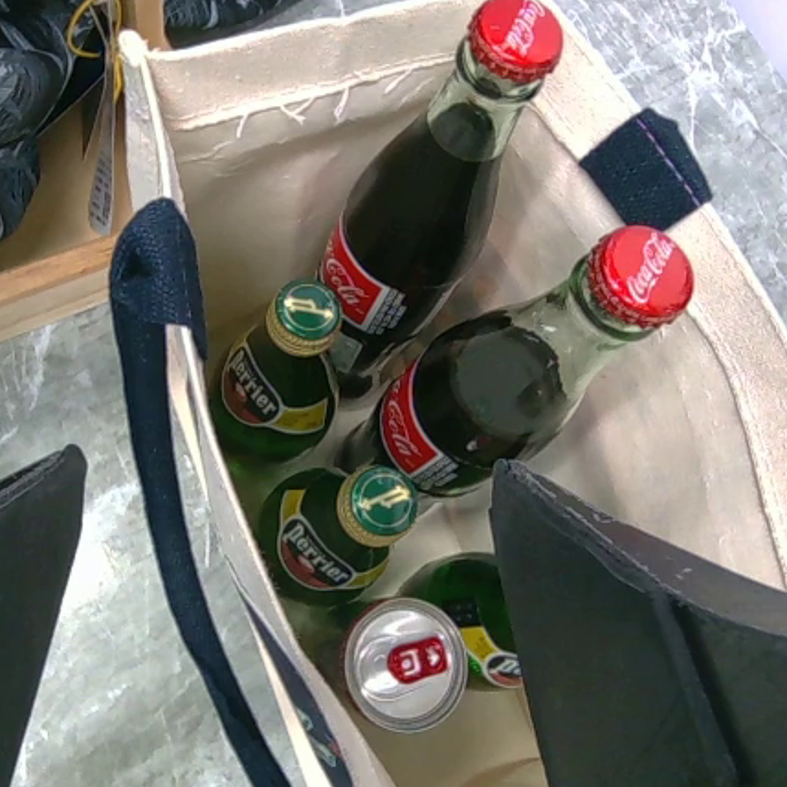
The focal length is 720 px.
Should the end effector go left or right so it's aligned with the silver can at (404, 665)?
right
The silver can at (404, 665) — how far ahead of the fingertips along the approach axis, in millimetres?
roughly 17 millimetres
